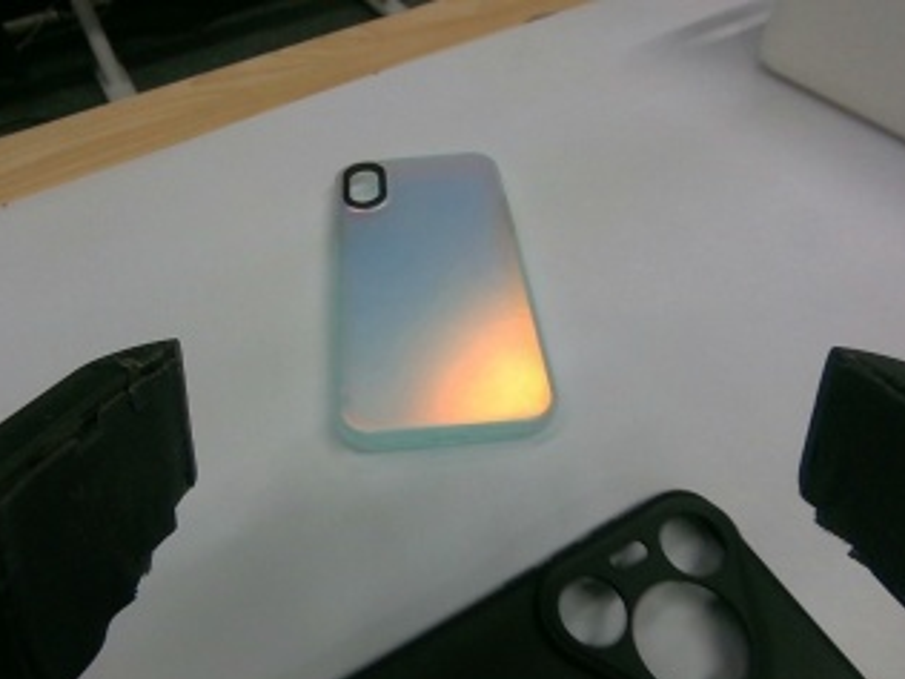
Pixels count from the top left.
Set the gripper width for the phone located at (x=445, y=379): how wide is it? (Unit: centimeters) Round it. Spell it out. Seven centimetres.
